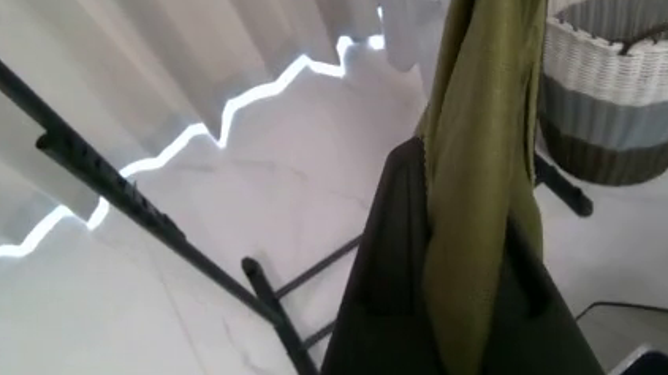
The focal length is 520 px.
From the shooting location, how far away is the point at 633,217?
3.665ft

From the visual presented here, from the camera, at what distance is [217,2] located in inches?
52.81

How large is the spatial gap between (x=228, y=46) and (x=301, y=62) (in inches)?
9.95

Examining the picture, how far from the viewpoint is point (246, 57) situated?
4.945 ft

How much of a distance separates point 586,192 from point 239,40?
1002mm

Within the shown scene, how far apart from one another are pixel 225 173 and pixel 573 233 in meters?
0.937

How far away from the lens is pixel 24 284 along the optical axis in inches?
57.03

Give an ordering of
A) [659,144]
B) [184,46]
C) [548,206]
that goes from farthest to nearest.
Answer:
[184,46] > [548,206] > [659,144]

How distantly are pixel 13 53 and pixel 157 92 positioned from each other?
13.44 inches

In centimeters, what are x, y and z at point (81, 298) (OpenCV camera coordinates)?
(-63.7, 28.2, 138.7)

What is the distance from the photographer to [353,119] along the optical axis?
4.882 ft

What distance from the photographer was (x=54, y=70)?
49.32 inches

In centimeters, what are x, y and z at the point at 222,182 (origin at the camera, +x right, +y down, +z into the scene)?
(-30.6, -1.4, 148.1)

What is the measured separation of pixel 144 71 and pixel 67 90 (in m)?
0.183

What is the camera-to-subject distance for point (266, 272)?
1.302m

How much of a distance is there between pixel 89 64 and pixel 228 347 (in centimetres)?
75.0

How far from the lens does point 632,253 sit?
107.7 centimetres

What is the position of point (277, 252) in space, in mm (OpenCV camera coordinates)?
(-136, 163, 1324)

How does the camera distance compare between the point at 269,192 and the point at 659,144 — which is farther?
the point at 269,192

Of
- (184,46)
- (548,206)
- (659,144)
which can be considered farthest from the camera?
(184,46)

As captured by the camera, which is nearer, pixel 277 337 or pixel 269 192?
pixel 277 337

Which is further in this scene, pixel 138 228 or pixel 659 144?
pixel 138 228

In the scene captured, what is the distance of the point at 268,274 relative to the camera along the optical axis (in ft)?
4.258
